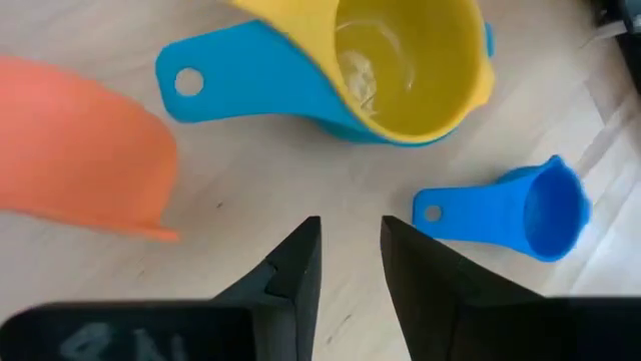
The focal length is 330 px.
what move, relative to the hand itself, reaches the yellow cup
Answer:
Right: 3.2 centimeters, up: 5.9 centimeters, forward: 9.9 centimeters.
